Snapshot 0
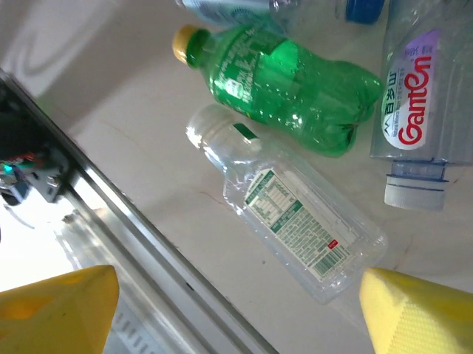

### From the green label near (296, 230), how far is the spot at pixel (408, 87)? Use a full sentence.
Measured point to point, the green label near (296, 230) and the spot at pixel (408, 87) are 0.102 metres apart.

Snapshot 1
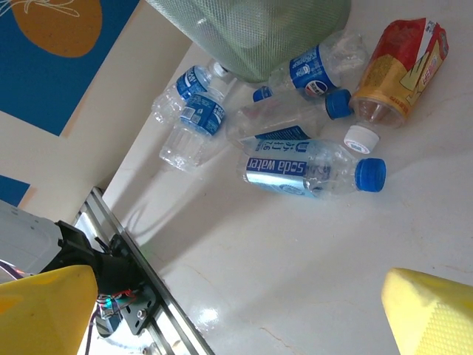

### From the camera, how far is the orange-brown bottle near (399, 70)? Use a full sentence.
The camera's distance to the orange-brown bottle near (399, 70) comes out to 0.270 metres.

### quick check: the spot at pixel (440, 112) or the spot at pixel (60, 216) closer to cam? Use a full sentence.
In this photo, of the spot at pixel (440, 112) and the spot at pixel (60, 216), the one closer to the camera is the spot at pixel (440, 112).

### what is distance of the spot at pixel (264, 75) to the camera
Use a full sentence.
The spot at pixel (264, 75) has a depth from the camera of 0.422 metres.

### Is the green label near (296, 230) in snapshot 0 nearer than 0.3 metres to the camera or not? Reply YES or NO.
YES

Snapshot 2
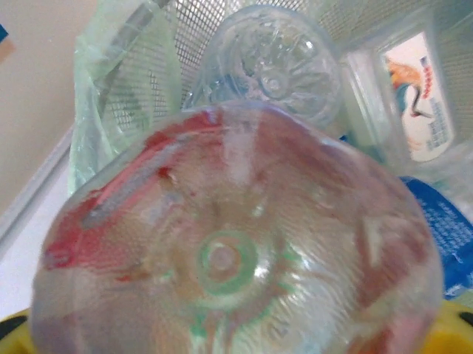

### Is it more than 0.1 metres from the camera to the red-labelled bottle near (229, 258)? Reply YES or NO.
NO

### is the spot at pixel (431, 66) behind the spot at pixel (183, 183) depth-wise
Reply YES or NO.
YES

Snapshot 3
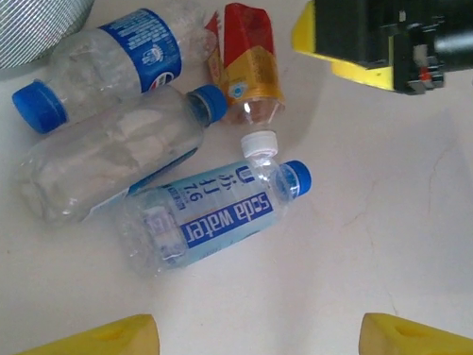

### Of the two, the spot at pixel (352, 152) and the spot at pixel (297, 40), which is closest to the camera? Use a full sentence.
Weighing the spot at pixel (352, 152) against the spot at pixel (297, 40) for camera distance, the nearer is the spot at pixel (297, 40).

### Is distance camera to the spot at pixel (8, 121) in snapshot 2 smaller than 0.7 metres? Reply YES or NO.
YES

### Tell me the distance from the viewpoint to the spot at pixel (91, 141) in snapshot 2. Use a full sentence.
Measured from the camera, the spot at pixel (91, 141) in snapshot 2 is 0.113 metres away.

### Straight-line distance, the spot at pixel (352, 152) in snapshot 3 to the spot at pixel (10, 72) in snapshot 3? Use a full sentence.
Going straight from the spot at pixel (352, 152) in snapshot 3 to the spot at pixel (10, 72) in snapshot 3 covers 0.338 metres.

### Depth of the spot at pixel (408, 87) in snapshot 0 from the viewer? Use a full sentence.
The camera sees the spot at pixel (408, 87) in snapshot 0 at a depth of 0.158 metres.

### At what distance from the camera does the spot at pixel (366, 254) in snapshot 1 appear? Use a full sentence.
The spot at pixel (366, 254) in snapshot 1 appears at a camera distance of 0.280 metres.

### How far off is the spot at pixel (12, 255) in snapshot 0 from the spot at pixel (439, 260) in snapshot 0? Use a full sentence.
distance from the spot at pixel (439, 260) in snapshot 0 to the spot at pixel (12, 255) in snapshot 0 is roughly 0.518 metres

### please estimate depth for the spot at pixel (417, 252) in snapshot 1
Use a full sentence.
Looking through the camera, the spot at pixel (417, 252) in snapshot 1 is about 0.255 metres away.

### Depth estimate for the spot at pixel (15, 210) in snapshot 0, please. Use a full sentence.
The camera depth at the spot at pixel (15, 210) in snapshot 0 is 0.413 metres.

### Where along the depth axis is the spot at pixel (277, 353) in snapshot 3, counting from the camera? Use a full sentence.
The depth of the spot at pixel (277, 353) in snapshot 3 is 0.304 metres.

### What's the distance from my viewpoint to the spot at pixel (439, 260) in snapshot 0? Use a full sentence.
The distance between the lens and the spot at pixel (439, 260) in snapshot 0 is 0.197 metres.

